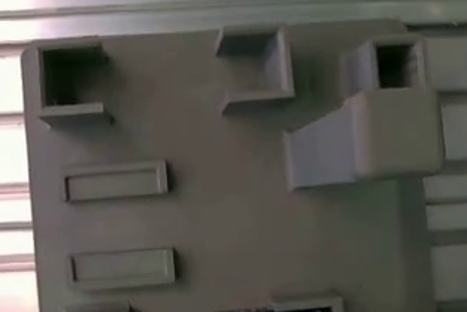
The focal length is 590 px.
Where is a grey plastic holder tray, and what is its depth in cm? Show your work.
Pixel: (218, 227)
Edges: (34, 232), (421, 203)
Size in the image = sqrt((421 - 34)**2 + (232 - 203)**2) = 388 px
True size ~ 21.3 cm
Distance = focal length * true size / size in the image = 590 * 21.3 / 388 = 32.4 cm
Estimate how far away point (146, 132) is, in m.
0.32
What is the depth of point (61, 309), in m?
0.32
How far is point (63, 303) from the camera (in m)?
0.32
